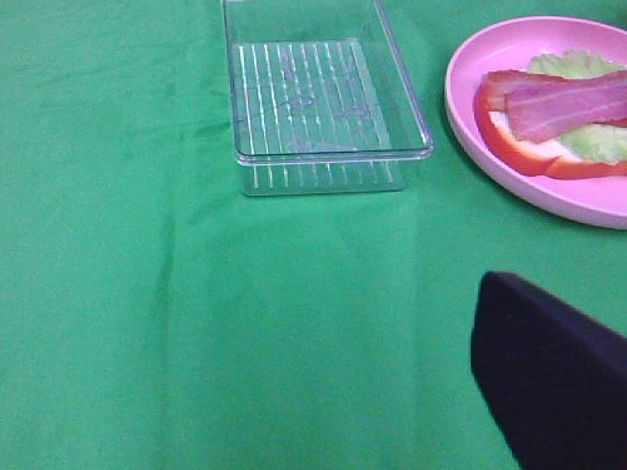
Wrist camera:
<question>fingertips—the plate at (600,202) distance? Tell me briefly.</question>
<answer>About 40.7 centimeters straight-line.</answer>
